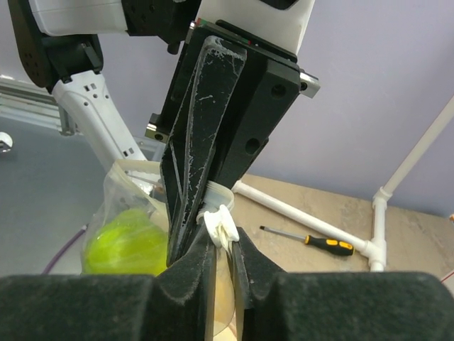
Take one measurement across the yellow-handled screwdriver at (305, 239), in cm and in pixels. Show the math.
True span ≈ 19.6 cm
Opposite edges: (260, 228), (353, 251)
Apparent span = √((353 - 260)² + (251 - 228)²) = 96 px
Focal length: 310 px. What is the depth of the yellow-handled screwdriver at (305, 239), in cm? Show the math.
Distance from the camera = focal length · true span / apparent span = 310 · 19.6 / 96 = 63.3 cm
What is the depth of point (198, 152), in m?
0.17
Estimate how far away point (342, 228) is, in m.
0.71
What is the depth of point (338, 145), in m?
0.74
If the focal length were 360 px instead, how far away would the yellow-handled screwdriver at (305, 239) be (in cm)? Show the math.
Distance from the camera = focal length · true span / apparent span = 360 · 19.6 / 96 = 73.5 cm
